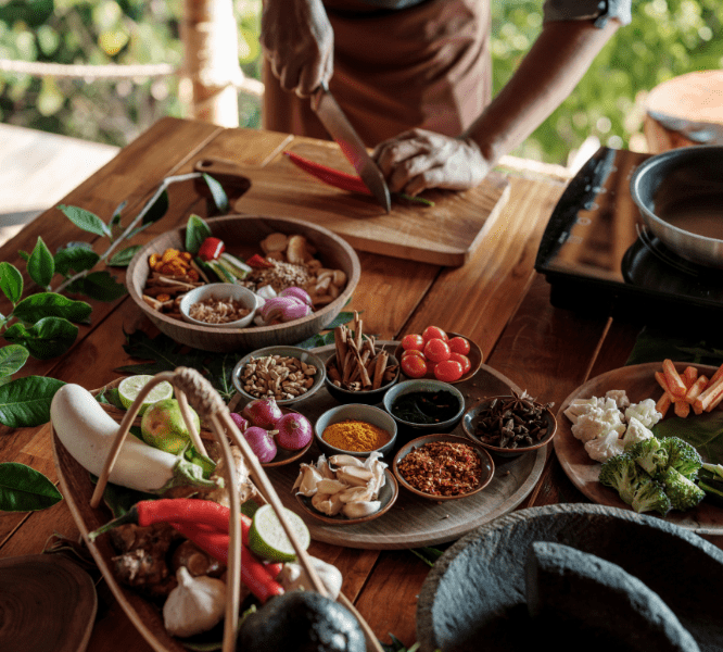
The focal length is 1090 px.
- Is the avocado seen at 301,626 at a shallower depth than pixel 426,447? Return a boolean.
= true
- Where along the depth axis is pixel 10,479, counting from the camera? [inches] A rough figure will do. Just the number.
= 39
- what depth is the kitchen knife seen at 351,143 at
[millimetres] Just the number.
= 1378
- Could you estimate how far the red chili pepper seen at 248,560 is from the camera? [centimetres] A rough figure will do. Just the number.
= 87
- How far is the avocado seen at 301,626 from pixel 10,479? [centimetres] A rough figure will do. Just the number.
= 34
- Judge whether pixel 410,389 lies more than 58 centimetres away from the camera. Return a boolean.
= true
